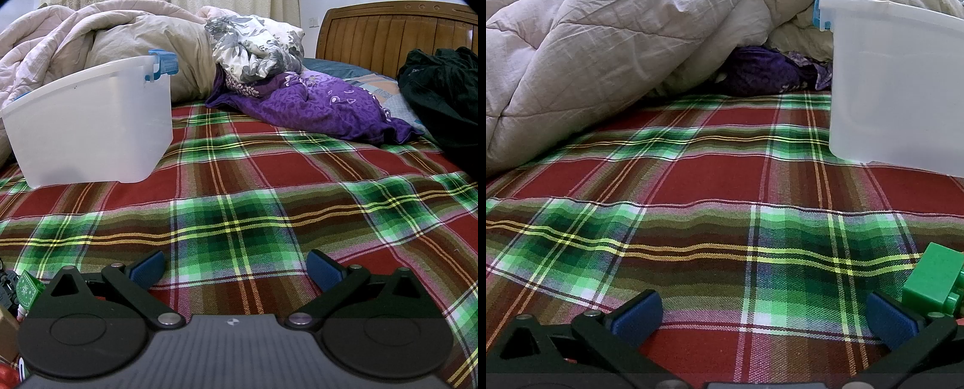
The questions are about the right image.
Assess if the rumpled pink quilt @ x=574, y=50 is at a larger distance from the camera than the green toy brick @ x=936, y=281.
yes
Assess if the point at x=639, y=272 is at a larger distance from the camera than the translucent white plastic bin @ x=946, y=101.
no
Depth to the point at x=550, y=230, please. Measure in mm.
202
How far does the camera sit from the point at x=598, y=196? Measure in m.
0.240
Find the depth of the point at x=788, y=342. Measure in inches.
4.6
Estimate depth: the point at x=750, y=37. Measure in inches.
17.7
